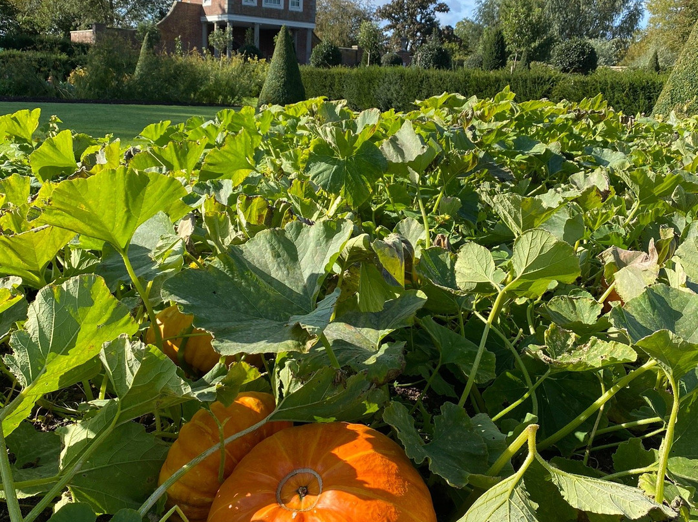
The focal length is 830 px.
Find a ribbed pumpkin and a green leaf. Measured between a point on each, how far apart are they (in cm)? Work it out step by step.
Ribbed pumpkin: at (193, 344), depth: about 216.9 cm
Green leaf: at (263, 288), depth: about 169.1 cm
Offset in the image plane: about 28.3 cm
Depth offset = 216.9 - 169.1 = 47.8 cm
Distance = sqrt(offset in the image plane^2 + depth offset^2) = sqrt(28.3^2 + 47.8^2) = 55.5 cm
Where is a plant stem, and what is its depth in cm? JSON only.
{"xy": [667, 441], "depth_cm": 150.8}
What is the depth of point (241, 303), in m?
1.676
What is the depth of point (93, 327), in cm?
151.5
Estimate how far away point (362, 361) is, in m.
1.716
